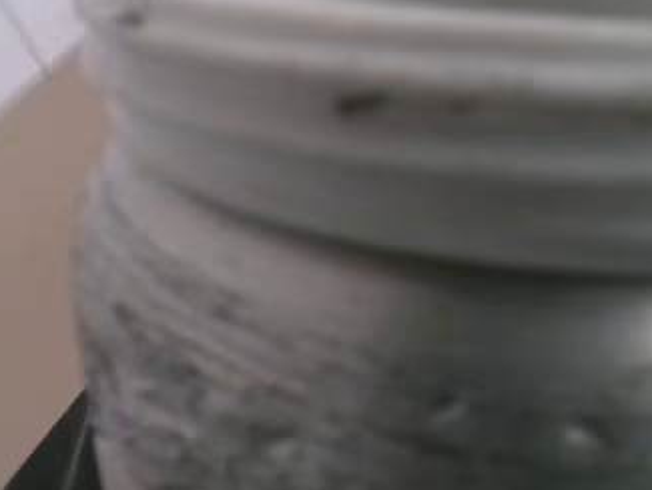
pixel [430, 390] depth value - 2.9 inches
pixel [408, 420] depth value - 2.7 inches
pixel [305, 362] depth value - 3.3 inches
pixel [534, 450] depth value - 2.6 inches
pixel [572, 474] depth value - 2.6 inches
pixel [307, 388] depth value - 2.9 inches
